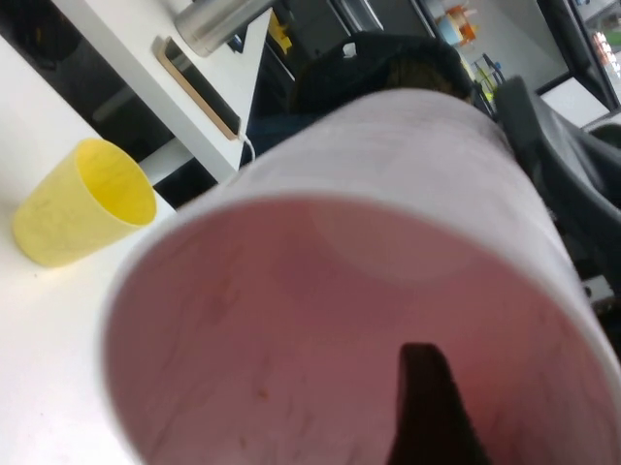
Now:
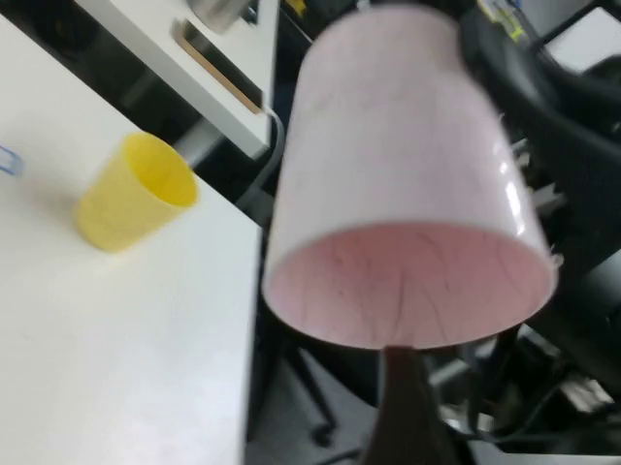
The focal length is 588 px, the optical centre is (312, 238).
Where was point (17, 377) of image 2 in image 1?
out of view
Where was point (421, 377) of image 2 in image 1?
on the gripper
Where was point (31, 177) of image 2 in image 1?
out of view
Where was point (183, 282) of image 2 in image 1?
[46, 314]
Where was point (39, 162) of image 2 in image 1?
out of view
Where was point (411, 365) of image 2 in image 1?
on the gripper
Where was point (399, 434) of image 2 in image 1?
on the gripper
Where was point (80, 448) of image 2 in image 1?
out of view
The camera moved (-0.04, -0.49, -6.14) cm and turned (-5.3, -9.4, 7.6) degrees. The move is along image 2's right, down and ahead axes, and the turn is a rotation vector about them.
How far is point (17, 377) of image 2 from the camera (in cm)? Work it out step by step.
Same point in image 1: out of view, so can't triangulate
Depth by eye: about 37.0 cm
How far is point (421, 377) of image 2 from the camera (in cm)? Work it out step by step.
Same point in image 1: it moves with the camera, so can't triangulate
Depth by eye: about 9.8 cm
